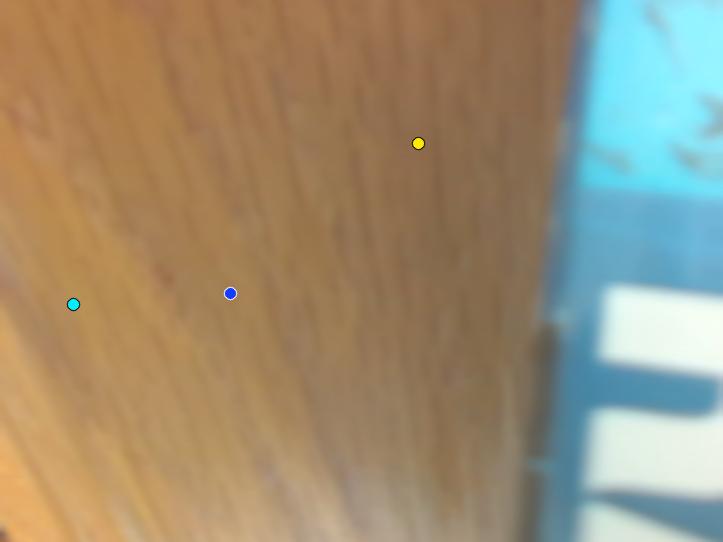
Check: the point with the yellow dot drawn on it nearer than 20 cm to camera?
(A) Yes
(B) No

(A) Yes

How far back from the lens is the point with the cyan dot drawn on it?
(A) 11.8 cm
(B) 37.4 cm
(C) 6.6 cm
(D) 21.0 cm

(A) 11.8 cm

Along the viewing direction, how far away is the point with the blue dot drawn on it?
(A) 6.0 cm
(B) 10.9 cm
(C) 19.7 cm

(B) 10.9 cm

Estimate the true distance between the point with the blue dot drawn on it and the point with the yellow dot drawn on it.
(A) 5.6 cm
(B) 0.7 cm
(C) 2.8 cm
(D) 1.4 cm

(C) 2.8 cm

